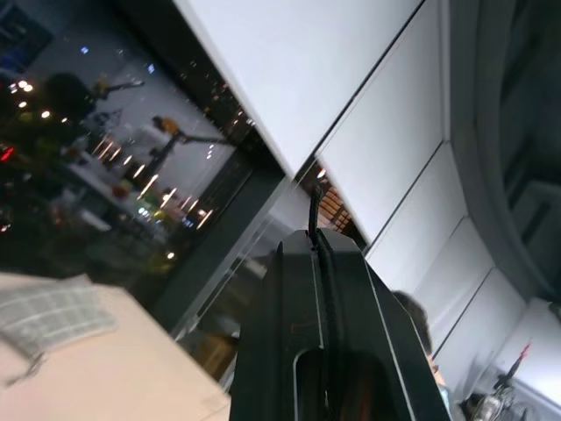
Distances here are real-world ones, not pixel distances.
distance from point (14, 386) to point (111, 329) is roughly 9.4 in
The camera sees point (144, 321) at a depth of 31.5 in.
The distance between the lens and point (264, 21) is 41.1 in.
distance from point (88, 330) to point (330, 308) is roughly 24.7 in
